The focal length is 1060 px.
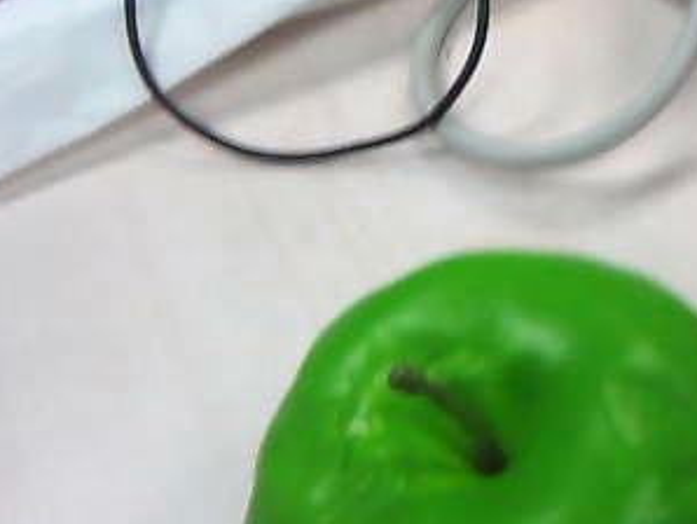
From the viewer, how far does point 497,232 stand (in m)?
0.25

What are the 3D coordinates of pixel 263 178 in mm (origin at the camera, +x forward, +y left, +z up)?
(282, 22, 22)

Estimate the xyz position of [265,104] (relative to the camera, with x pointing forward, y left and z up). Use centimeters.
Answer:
(30.0, 2.3, 4.4)

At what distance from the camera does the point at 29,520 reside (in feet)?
0.78

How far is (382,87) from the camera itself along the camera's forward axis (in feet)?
0.95

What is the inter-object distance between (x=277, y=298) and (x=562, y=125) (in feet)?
0.27

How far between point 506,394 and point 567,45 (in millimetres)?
160

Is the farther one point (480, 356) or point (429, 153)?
point (429, 153)

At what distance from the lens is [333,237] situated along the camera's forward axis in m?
0.26

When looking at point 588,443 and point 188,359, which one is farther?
point 188,359

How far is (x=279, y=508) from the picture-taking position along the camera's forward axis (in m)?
0.15

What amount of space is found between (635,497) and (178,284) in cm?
16.2

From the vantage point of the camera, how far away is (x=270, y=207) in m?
0.28

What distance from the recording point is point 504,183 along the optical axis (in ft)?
0.84

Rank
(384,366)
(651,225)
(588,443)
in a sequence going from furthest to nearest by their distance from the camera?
(651,225) > (384,366) > (588,443)

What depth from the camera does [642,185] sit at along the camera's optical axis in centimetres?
24.2

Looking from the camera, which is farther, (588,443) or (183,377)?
(183,377)

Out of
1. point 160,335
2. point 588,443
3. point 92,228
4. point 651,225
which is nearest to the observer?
point 588,443

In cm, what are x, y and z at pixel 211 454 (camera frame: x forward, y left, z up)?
(23.3, 2.8, -4.1)

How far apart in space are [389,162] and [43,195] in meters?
0.10

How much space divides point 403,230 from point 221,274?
0.150ft

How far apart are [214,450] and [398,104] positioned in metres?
0.10

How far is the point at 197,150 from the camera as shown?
0.30 metres
